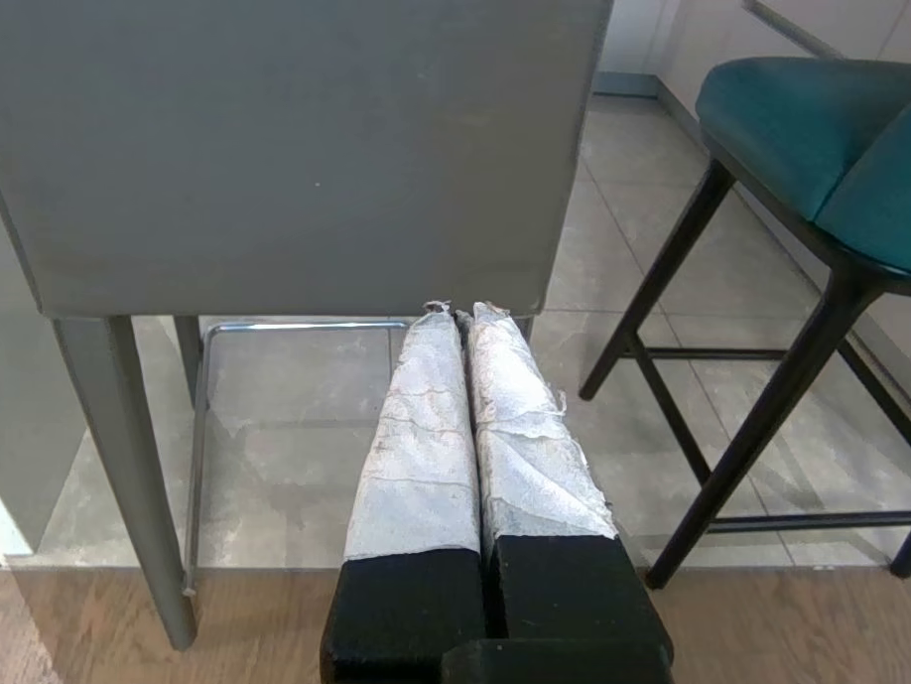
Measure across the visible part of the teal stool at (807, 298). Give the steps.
Real span ≈ 58.2 cm
Opposite edges: (807, 60), (807, 528)
Apparent span = 528 - 60 = 468 px
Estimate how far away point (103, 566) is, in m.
0.866
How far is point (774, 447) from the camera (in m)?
1.108
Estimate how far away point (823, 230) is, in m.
0.607
